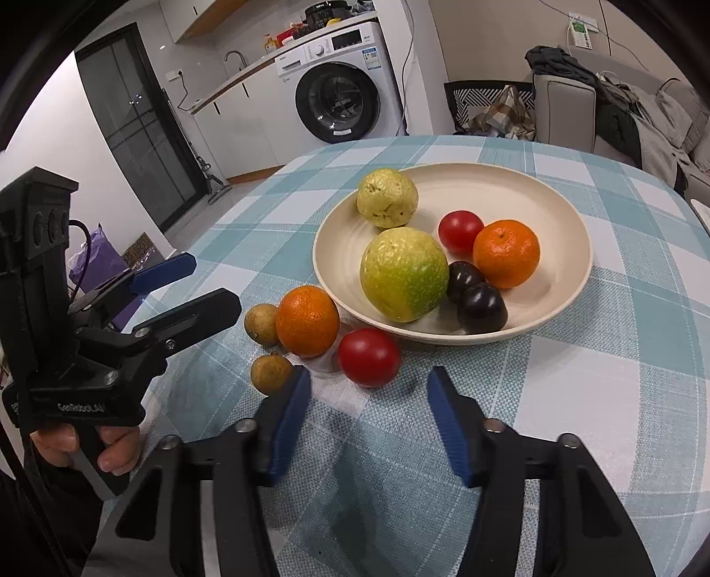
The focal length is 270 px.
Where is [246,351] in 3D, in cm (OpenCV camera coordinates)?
(-8.5, 3.1, 17.9)

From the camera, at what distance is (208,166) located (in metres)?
1.802

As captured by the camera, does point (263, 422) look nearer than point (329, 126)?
Yes

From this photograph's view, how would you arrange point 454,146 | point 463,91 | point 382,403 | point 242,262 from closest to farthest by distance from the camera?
point 382,403, point 242,262, point 454,146, point 463,91

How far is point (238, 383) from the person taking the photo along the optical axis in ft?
0.532

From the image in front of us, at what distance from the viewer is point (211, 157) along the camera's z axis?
5.938 ft

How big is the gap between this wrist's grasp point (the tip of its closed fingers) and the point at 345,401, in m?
0.020

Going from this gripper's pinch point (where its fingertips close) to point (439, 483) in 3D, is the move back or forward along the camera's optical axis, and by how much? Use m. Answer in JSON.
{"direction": "back", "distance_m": 0.030}

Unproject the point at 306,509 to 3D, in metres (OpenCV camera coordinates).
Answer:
(-0.029, 0.098, 0.103)

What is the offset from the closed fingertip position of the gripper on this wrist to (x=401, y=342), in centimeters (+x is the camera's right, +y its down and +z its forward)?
(1.9, -1.6, 2.3)

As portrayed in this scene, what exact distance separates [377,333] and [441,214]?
135 millimetres

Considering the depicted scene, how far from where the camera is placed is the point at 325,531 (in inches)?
3.71

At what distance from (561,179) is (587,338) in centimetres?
21.1

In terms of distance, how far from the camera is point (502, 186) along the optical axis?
0.673ft

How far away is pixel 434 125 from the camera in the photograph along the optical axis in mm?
1074

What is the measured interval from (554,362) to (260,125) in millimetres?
1968

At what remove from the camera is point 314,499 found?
0.106 meters

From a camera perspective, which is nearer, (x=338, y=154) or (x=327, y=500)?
(x=327, y=500)

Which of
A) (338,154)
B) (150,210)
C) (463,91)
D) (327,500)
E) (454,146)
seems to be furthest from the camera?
(150,210)

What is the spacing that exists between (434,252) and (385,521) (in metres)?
0.129

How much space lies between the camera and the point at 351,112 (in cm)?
123.9

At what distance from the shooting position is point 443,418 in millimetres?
92

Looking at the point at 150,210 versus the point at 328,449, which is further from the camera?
the point at 150,210

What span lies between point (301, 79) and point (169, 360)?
143.7 cm

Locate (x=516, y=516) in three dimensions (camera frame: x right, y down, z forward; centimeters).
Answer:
(3.4, 4.8, 4.1)

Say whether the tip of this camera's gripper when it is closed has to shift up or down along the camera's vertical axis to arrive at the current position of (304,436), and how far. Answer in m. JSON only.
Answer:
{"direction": "down", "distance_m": 0.032}

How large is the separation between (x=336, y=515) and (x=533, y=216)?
0.781 feet
